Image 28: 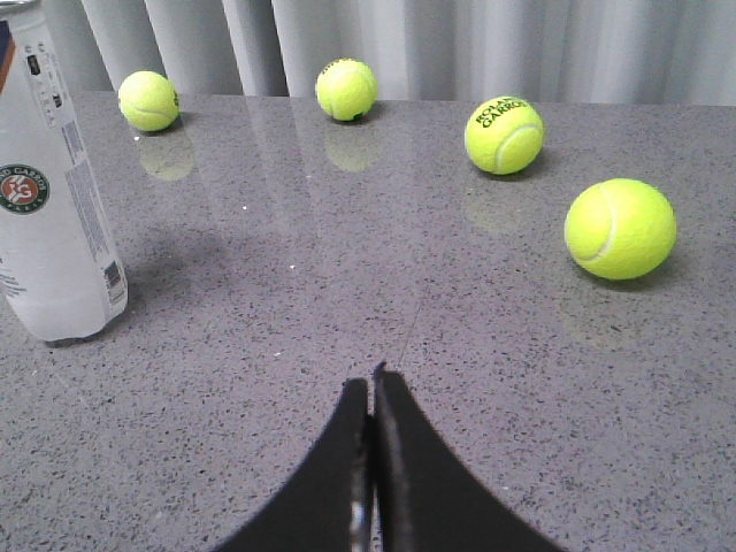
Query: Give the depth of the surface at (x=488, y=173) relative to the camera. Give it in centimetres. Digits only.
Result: 51.4
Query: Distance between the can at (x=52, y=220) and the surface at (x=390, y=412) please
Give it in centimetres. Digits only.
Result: 29.6
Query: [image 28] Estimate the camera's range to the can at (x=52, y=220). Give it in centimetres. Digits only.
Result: 32.2
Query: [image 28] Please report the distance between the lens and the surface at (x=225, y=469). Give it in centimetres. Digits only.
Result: 28.8
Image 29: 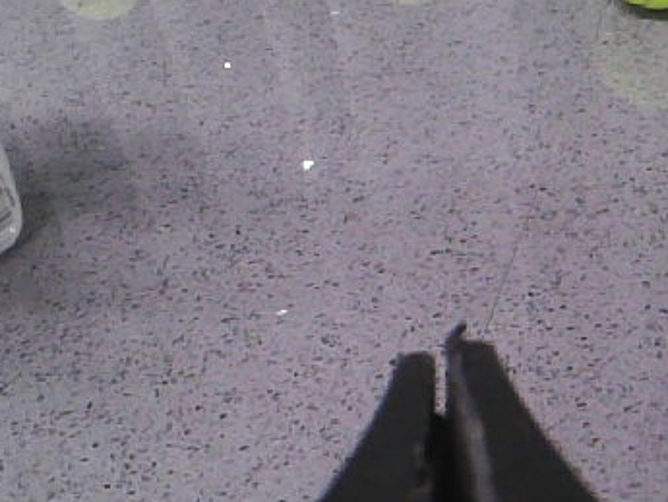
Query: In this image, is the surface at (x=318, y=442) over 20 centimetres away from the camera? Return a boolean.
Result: true
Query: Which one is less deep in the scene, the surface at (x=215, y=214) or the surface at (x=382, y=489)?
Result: surface at (x=382, y=489)
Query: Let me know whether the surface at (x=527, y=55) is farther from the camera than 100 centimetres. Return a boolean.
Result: false
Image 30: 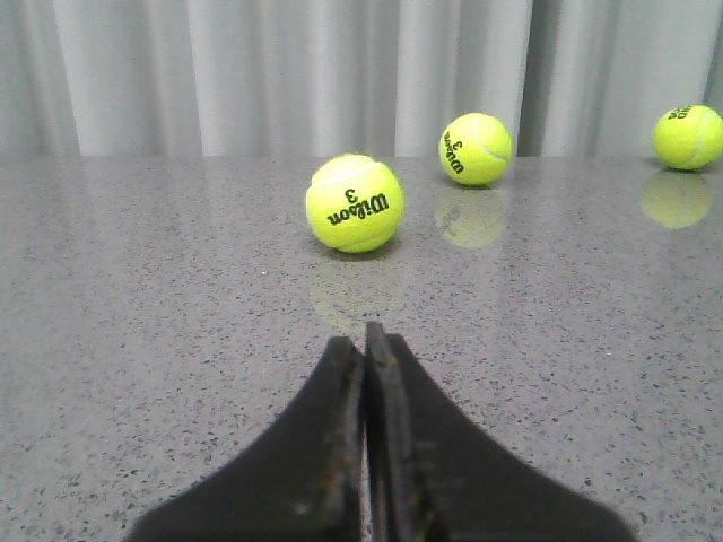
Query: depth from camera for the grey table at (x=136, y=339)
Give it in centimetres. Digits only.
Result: 28.5
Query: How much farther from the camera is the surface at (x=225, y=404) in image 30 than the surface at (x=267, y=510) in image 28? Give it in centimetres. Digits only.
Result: 16.6
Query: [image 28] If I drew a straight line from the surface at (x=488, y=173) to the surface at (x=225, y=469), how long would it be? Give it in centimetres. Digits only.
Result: 34.4
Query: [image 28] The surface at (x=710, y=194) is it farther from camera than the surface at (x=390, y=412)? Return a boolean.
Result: true
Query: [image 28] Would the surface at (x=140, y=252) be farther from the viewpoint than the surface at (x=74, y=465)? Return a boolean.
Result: true
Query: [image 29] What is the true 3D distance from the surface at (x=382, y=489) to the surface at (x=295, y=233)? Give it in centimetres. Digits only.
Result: 31.0
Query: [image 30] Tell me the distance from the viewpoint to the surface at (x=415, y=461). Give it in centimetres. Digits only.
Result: 6.7
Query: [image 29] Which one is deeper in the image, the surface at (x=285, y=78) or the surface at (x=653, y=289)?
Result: surface at (x=285, y=78)
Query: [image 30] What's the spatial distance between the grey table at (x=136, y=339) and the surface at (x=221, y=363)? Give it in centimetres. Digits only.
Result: 5.3
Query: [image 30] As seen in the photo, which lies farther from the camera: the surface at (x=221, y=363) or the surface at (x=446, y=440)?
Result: surface at (x=221, y=363)
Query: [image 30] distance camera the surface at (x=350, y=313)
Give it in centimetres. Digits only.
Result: 30.7
